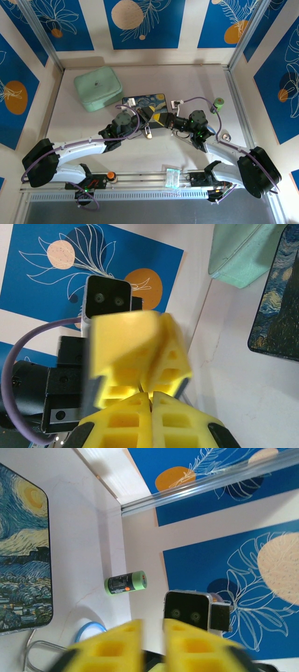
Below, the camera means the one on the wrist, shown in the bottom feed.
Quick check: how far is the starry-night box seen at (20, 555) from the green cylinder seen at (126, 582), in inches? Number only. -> 12.3
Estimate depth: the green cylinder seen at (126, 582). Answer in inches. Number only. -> 19.2
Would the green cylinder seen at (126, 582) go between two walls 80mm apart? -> yep
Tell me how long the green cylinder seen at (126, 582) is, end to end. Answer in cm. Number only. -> 11.7
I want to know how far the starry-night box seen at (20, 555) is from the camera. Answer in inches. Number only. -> 7.6
